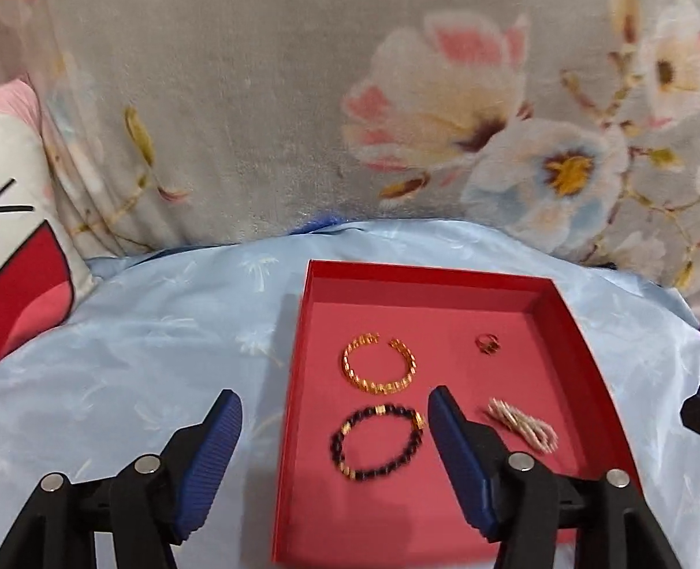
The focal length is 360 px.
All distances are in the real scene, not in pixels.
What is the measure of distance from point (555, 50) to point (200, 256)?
0.439 metres

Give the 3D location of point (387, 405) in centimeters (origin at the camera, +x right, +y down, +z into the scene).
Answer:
(2.8, 8.9, 25.2)

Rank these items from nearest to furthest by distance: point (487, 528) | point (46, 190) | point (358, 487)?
point (487, 528), point (358, 487), point (46, 190)

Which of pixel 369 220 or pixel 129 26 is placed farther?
pixel 369 220

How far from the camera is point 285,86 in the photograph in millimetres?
290

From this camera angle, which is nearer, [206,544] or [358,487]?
[206,544]

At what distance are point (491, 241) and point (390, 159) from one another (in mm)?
148

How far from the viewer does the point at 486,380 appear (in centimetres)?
28.0

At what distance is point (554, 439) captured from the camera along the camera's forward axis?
0.227 metres

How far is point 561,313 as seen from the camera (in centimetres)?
29.4

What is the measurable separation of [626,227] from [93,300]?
67.3cm

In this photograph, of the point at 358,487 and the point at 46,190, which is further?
the point at 46,190

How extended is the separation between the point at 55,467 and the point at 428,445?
0.285 metres

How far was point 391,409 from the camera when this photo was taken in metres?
0.250

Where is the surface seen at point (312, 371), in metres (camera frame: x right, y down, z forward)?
(-0.030, 0.069, 0.274)

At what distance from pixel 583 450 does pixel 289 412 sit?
240 millimetres

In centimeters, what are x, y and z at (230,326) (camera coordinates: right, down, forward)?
(-10.9, 3.8, 31.1)

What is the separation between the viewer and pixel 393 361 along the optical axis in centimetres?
28.9

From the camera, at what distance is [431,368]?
28.6cm

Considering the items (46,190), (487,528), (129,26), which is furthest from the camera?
(46,190)

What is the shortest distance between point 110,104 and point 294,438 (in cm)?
37.2

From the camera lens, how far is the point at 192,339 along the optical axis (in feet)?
0.955

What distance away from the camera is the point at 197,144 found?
32.3 cm
